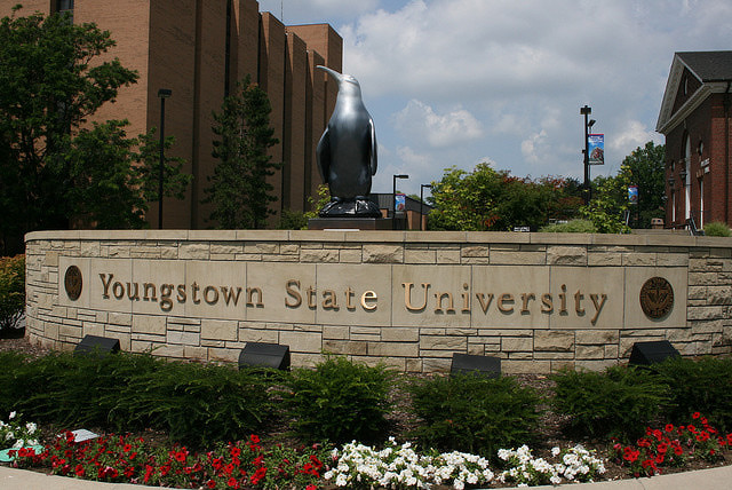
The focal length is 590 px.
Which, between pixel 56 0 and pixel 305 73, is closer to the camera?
pixel 56 0

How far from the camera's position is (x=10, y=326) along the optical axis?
1292 cm

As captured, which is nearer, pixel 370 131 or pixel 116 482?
pixel 116 482

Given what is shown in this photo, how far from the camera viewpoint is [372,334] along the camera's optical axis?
7.99m

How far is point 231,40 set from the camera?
36.3 m

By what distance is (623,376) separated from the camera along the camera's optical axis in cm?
595

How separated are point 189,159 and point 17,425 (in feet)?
88.5

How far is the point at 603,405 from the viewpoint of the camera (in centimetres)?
549

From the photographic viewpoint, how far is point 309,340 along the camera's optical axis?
817 cm

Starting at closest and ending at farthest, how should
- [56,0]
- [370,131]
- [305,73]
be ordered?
[370,131] < [56,0] < [305,73]

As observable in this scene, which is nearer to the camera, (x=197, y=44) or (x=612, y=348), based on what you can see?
(x=612, y=348)

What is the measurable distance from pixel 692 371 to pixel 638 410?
1145 millimetres

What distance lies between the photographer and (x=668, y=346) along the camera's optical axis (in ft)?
25.2

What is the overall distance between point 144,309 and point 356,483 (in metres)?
5.57

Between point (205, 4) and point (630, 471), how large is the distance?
32.9 m

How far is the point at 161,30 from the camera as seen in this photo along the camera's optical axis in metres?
27.8

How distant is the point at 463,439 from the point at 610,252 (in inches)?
161

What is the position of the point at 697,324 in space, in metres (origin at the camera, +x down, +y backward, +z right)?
(1.12, -8.32, 4.67)

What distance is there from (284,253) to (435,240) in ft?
7.02

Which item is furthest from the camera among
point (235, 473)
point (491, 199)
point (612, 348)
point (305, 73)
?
point (305, 73)

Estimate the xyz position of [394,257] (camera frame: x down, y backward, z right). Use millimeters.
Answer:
(163, -8023, 381)

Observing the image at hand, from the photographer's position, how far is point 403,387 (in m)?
5.92

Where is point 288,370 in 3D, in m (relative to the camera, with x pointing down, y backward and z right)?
(1.56, -7.37, -0.96)
